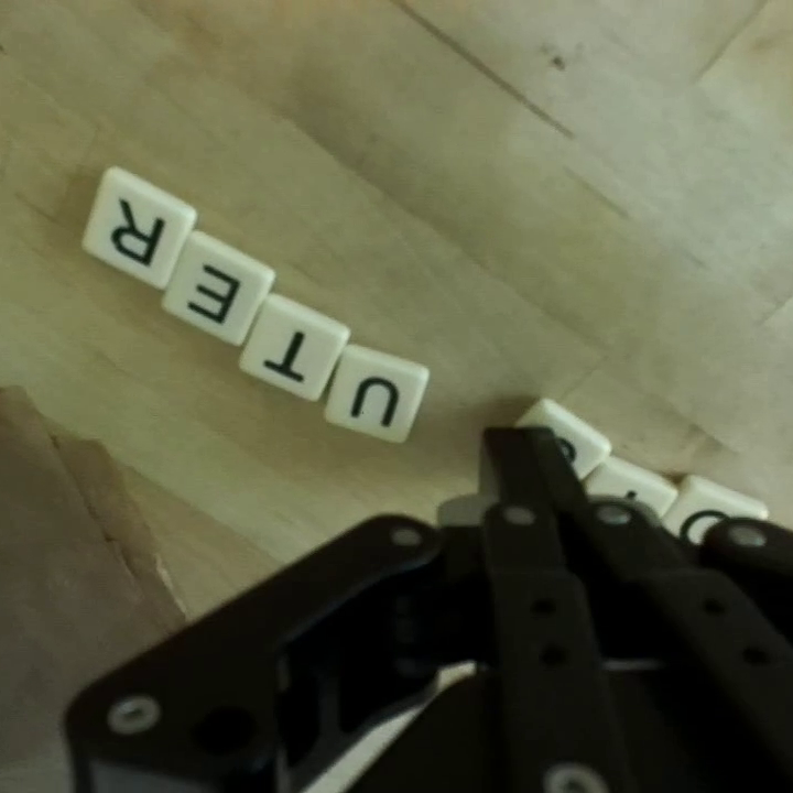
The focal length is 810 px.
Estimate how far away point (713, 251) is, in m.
0.148
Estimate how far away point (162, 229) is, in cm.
15.8
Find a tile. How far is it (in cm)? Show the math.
Pixel: (379, 381)
Edge pixels: (332, 380), (418, 407)
Size in the image = sqrt((418 - 332)^2 + (407 - 380)^2) = 90 px
True size ≈ 1.9 cm
Distance from the camera = focal length * true size / size in the image = 810 * 1.9 / 90 = 17.1 cm
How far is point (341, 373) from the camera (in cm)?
16.9
